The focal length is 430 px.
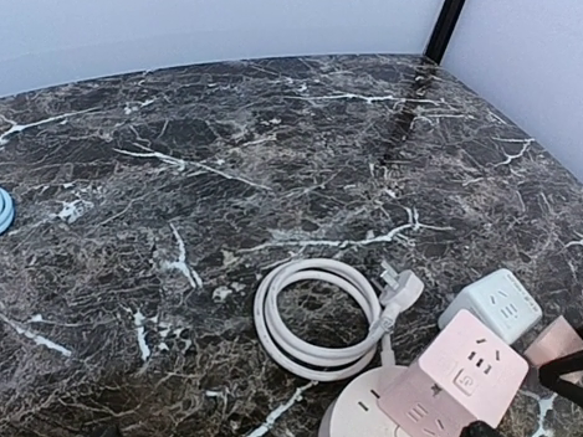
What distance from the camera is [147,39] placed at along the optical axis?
0.540 metres

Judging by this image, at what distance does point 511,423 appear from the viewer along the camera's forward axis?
282 millimetres

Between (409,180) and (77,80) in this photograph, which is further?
(77,80)

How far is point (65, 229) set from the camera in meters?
0.333

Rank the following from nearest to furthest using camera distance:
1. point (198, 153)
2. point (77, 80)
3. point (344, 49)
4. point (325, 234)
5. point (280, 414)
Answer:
point (280, 414) → point (325, 234) → point (198, 153) → point (77, 80) → point (344, 49)

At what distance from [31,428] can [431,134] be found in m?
0.567

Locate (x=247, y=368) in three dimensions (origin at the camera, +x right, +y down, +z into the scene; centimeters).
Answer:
(-3.0, 10.4, 28.3)

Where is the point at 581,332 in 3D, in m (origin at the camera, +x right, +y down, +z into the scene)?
(0.218, 0.084, 0.262)

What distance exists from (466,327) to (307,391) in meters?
0.117

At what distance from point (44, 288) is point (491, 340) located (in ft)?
1.041

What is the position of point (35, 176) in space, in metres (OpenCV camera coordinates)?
(-0.251, -0.042, 0.366)

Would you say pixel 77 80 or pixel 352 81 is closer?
pixel 77 80

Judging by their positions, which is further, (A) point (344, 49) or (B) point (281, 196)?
(A) point (344, 49)

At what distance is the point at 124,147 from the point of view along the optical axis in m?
0.423

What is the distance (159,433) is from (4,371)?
0.390 feet

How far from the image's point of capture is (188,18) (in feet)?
1.805

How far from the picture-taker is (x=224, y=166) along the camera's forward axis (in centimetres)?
42.8

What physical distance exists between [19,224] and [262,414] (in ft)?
0.859

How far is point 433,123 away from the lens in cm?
59.3

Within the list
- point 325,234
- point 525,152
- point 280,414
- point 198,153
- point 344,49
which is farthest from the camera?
point 344,49

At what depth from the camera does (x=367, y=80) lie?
65.0cm

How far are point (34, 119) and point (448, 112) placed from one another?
1.935 ft

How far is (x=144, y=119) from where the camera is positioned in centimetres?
46.3
